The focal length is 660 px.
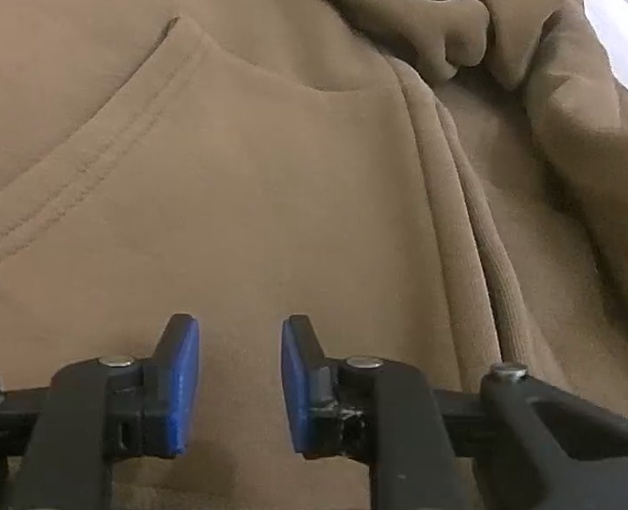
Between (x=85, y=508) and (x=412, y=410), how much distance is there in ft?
0.16

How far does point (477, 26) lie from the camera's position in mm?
338

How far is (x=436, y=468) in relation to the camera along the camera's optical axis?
7.7cm

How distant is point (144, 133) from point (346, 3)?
0.516ft

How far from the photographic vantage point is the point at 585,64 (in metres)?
0.36

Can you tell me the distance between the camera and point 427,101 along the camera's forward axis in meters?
0.28

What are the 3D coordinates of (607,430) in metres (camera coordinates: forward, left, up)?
(0.084, -0.041, -0.025)

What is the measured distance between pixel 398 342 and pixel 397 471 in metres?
0.14

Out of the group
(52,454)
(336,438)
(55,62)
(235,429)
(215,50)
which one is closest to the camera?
(52,454)

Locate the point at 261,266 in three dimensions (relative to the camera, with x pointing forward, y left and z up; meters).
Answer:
(0.212, 0.017, -0.004)

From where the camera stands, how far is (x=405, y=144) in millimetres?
265

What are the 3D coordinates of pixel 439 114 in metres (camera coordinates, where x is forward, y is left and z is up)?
(0.292, -0.057, 0.062)

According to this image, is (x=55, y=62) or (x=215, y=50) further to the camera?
(x=215, y=50)

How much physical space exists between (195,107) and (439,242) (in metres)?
0.10

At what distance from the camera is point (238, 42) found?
0.27 metres

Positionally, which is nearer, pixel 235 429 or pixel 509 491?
pixel 509 491

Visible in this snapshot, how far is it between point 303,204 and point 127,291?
0.08 meters

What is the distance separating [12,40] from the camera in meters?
0.20

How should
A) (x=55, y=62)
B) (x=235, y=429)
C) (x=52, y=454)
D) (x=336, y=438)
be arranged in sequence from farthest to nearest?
1. (x=55, y=62)
2. (x=235, y=429)
3. (x=336, y=438)
4. (x=52, y=454)

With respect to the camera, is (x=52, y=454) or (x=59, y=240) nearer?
(x=52, y=454)

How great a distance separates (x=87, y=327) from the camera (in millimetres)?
170

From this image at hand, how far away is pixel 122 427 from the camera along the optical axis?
0.10m
